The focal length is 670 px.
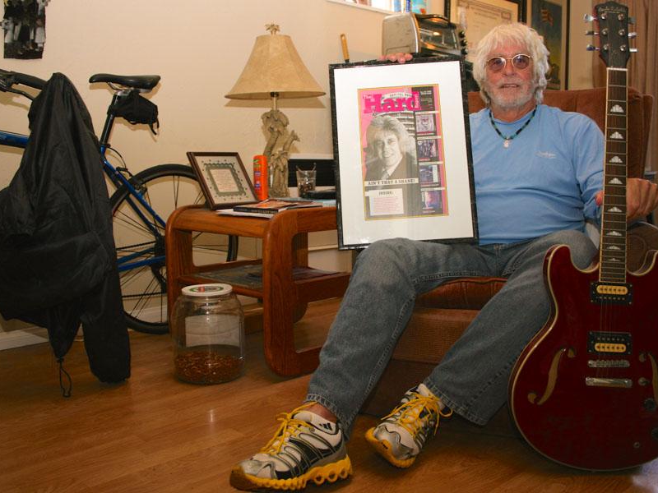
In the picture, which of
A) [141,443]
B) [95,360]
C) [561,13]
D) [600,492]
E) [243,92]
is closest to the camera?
[600,492]

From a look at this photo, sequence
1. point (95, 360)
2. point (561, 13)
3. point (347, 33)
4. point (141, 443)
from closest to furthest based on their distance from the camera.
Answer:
point (141, 443) < point (95, 360) < point (347, 33) < point (561, 13)

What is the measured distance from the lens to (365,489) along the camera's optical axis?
1336 millimetres

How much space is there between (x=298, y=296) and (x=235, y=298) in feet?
0.68

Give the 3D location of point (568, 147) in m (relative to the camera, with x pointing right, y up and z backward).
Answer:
(0.61, 0.25, -1.73)

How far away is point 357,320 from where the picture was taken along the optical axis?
56.2 inches

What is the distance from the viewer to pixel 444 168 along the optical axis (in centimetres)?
170

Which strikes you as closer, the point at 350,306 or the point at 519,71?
the point at 350,306

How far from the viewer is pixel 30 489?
1.36m

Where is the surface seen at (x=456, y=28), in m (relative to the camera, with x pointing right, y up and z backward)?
(0.64, 1.10, -3.39)

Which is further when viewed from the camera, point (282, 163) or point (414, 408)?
point (282, 163)

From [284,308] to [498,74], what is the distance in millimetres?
895

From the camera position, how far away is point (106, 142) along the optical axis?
7.76ft

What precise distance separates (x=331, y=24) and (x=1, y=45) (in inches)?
61.2

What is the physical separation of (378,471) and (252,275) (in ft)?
3.52

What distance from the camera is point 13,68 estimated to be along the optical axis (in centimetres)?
230

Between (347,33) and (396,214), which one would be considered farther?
(347,33)

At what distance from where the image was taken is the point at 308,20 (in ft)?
10.4

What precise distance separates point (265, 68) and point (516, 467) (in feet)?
5.15

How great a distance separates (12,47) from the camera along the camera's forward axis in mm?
2283

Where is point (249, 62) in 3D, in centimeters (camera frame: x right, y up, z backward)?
(-29, 66, -244)

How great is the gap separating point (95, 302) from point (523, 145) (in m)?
1.23

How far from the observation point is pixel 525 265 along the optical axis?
1.56m
